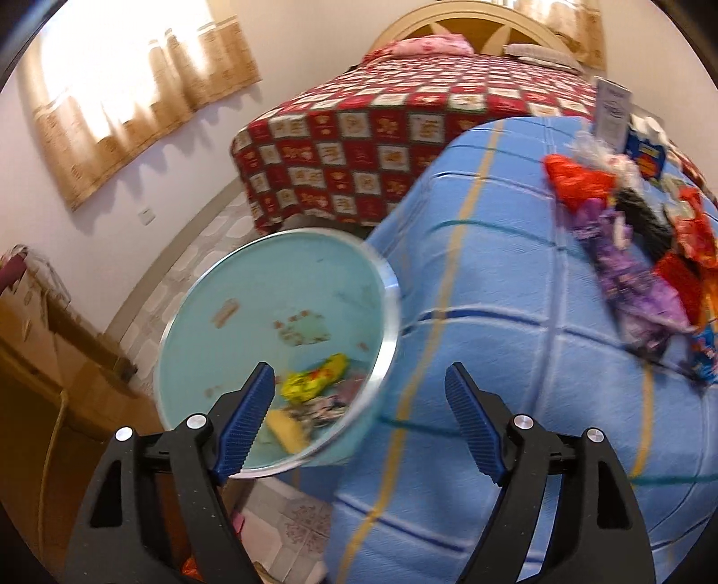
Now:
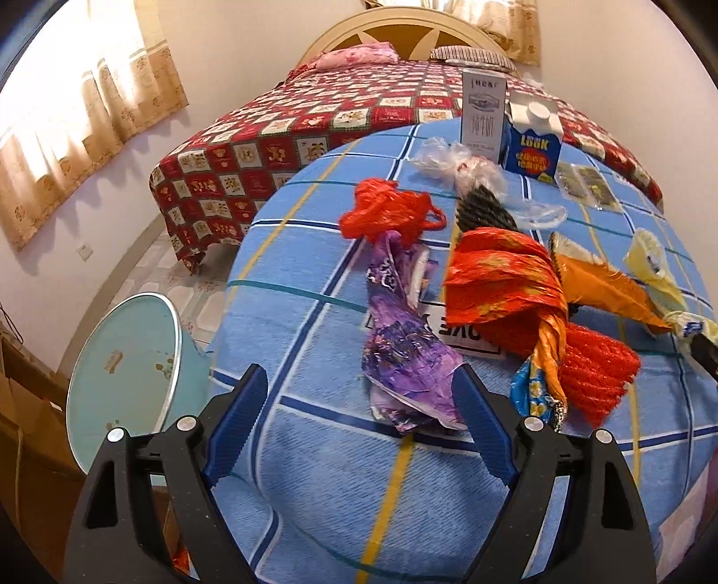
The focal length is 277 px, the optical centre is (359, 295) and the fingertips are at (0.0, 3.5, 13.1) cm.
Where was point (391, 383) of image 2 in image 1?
[643, 310]
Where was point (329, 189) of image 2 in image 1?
[505, 157]
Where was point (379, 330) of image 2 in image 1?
[621, 272]
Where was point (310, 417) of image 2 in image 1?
[587, 344]
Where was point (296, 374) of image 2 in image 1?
[567, 307]
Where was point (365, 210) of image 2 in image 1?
[576, 177]
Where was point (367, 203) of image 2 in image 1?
[569, 173]
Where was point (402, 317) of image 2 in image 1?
[633, 261]
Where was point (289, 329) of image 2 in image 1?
[539, 267]
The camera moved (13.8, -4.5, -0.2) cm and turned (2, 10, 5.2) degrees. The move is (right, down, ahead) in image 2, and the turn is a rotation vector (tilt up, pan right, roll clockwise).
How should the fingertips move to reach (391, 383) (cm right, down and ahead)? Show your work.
Match in image 1: (643, 310)
Lens distortion: too large to triangulate
Estimated depth ≈ 12.7 cm
Right of the camera ≈ 1.5 cm
Down from the camera ≈ 4.2 cm
From the fingertips = (right, down, depth) - fingertips = (1.5, 4.2, 12.7) - (0.0, 3.5, 13.1) = (1.5, 0.7, -0.4) cm
Between the fingers? yes
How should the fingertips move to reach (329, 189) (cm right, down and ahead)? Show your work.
Match in image 1: (505, 157)
Lens distortion: too large to triangulate
Estimated depth ≈ 28.6 cm
Right of the camera ≈ -3.3 cm
Down from the camera ≈ -11.6 cm
From the fingertips = (right, down, depth) - fingertips = (-3.3, -11.6, 28.6) - (0.0, 3.5, 13.1) = (-3.3, -15.1, 15.5) cm
Between the fingers? no
